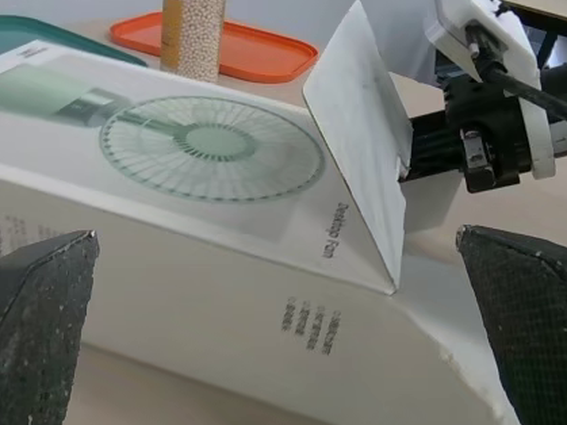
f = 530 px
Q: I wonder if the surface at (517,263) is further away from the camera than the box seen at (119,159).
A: No
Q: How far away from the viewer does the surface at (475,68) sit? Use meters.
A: Depth: 0.237 meters.
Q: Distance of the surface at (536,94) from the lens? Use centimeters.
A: Close to 22.5 centimeters.
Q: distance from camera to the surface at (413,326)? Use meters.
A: Maybe 0.194 meters.
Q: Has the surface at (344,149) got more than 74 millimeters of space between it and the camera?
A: Yes
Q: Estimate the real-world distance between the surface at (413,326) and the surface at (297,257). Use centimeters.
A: Around 4.9 centimeters.
